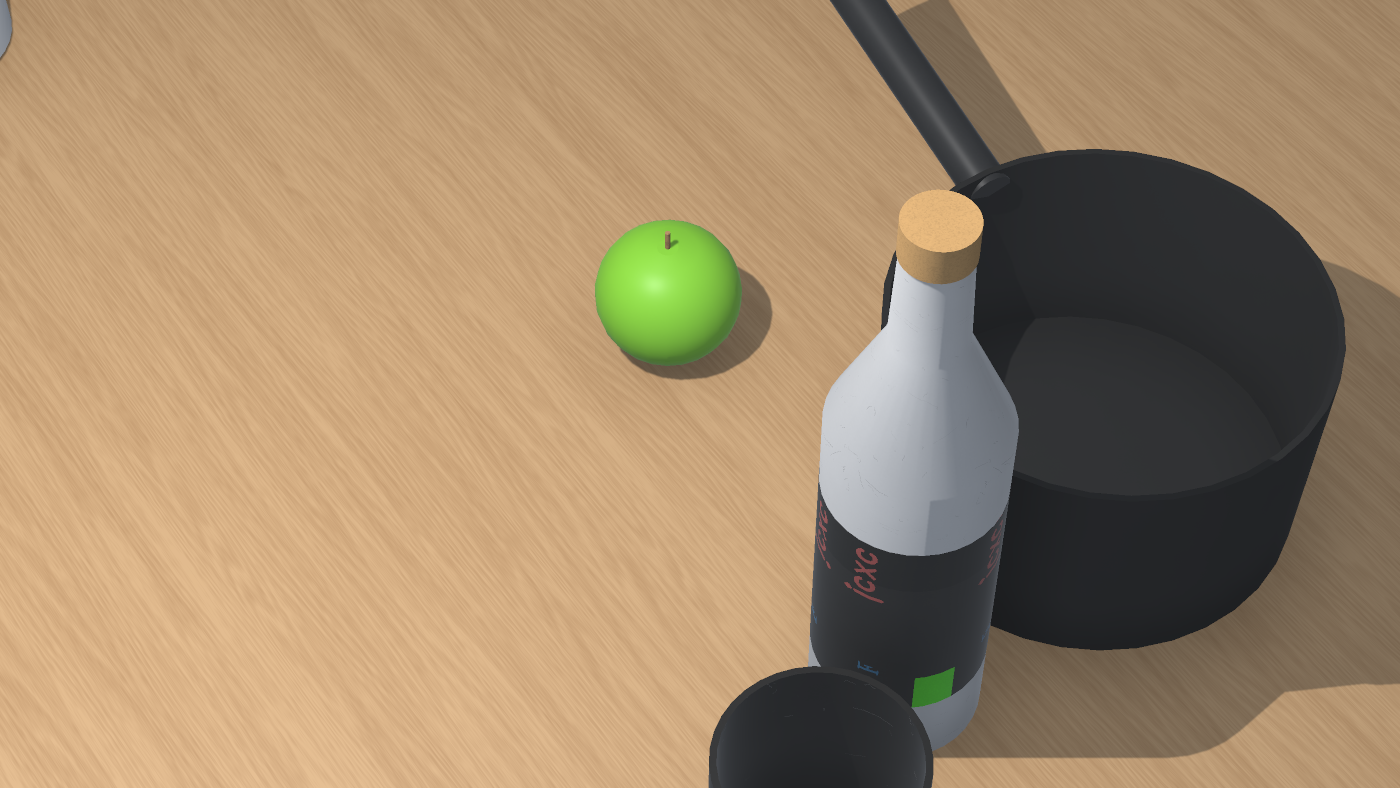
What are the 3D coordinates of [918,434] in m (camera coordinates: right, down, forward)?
(0.082, 0.015, 1.018)

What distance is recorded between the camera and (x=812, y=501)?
1.26 meters

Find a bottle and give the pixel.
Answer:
(916,482)

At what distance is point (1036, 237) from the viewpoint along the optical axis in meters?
1.28

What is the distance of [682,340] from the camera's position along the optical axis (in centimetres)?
127.4

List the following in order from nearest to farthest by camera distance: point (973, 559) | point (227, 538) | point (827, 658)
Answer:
point (973, 559)
point (827, 658)
point (227, 538)

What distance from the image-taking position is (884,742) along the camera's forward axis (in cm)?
111.6

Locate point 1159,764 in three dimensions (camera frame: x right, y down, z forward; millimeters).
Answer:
(198, 159, 1174)

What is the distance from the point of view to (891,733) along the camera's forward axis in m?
1.11

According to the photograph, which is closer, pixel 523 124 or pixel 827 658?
pixel 827 658

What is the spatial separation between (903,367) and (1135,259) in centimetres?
31.5

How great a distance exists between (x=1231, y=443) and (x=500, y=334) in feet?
1.16

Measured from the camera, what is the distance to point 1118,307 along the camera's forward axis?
1317 millimetres

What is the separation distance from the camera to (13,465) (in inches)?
50.20

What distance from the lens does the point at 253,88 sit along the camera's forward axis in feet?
4.69

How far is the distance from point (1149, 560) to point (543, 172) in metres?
0.40

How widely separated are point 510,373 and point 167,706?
235 millimetres

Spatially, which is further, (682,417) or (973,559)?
(682,417)
